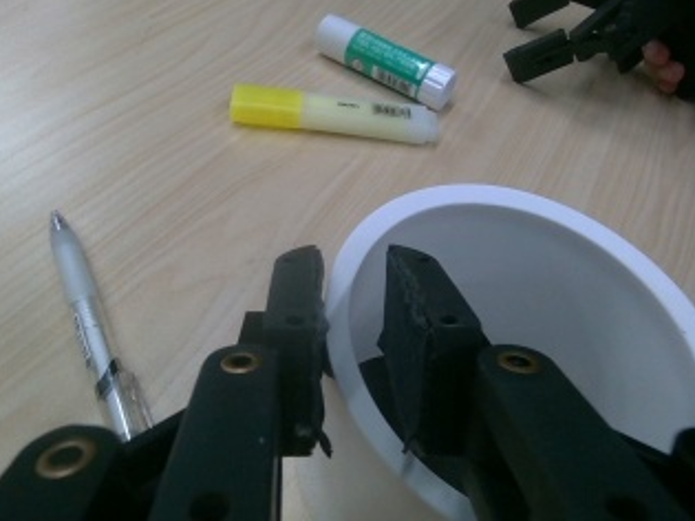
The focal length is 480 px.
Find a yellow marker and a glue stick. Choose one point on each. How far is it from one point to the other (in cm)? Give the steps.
Yellow marker: pixel (265, 107), depth ≈ 27.0 cm
Glue stick: pixel (422, 78), depth ≈ 29.7 cm
Difference across the image ≈ 9.9 cm
Depth difference = 29.7 - 27.0 = 2.7 cm
Distance = √(difference across the image² + depth difference²) = √(9.9² + 2.7²) = 10.3 cm
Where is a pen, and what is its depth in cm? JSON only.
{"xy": [115, 383], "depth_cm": 17.4}
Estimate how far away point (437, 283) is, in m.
0.086
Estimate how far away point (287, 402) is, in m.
0.078
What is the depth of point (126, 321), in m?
0.199
